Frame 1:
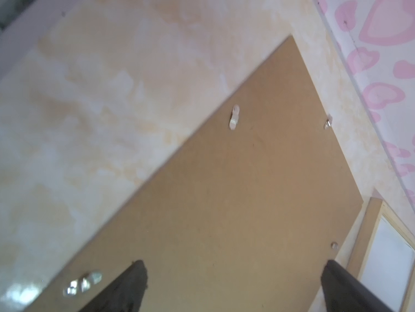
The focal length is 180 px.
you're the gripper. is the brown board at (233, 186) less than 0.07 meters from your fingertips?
No.

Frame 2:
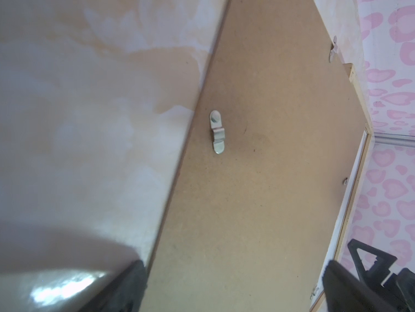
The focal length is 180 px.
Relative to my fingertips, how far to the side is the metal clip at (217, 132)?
Left: 0.008 meters.

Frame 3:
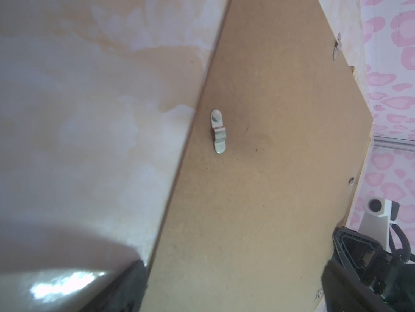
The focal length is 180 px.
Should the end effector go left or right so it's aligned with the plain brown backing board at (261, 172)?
Right.

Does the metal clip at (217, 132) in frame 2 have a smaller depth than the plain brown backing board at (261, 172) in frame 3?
Yes.

